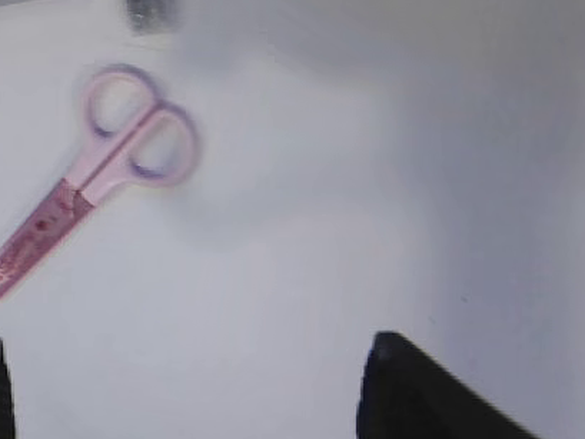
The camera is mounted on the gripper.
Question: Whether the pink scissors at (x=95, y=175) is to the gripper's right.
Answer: Nope.

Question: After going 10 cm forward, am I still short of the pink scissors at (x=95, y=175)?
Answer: Yep.

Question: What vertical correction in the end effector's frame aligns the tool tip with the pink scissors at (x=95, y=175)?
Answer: Down by 3.6 cm.

